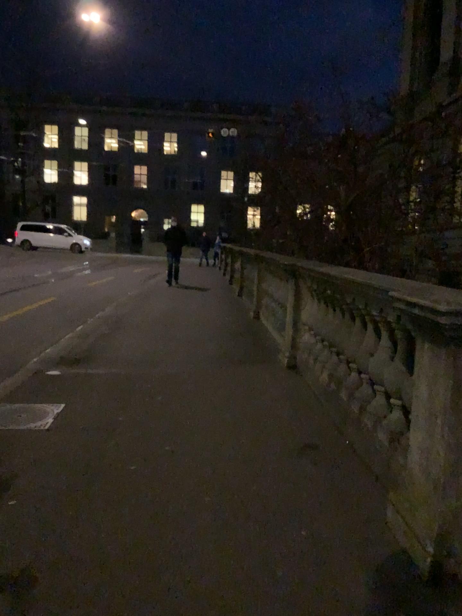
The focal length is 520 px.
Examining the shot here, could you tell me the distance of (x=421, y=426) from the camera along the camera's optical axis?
211cm

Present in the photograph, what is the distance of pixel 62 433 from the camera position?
11.0 ft

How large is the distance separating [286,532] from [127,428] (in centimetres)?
152

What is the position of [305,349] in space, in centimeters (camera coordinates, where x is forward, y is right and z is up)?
(481, 70, -44)

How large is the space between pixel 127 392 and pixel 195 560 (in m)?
2.29

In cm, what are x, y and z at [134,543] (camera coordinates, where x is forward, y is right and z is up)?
(218, -40, -102)

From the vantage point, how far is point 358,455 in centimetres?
304

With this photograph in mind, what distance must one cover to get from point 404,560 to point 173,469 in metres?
1.31

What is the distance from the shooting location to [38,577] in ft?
6.42

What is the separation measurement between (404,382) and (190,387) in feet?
6.87

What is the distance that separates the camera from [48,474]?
279 centimetres

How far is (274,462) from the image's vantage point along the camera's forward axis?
2.98m

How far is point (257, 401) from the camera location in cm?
404

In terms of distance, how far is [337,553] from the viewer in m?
2.12

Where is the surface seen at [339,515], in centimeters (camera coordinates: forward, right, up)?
(240, 51, -99)

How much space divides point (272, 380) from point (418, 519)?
2634mm

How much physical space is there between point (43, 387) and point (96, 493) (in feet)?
6.33

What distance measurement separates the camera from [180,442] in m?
3.24
